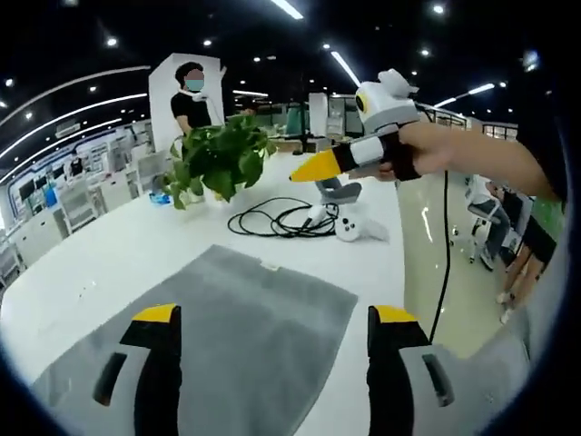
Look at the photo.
Determine whether point column 155, row 221 is positioned farther from the camera than point column 428, row 124.
Yes.
From where the camera sits, does point column 302, row 334 lie nearer than point column 195, row 267?
Yes.
From this vantage point, how far off is point column 288, row 319, in m? Leave out the unit.
0.266
Check whether point column 427, row 188 lies at a greater depth than point column 225, row 273.
Yes.
Taking depth into account, what's the distance between point column 428, row 124 and point column 288, row 319, in m? Leave out the unit.
0.324
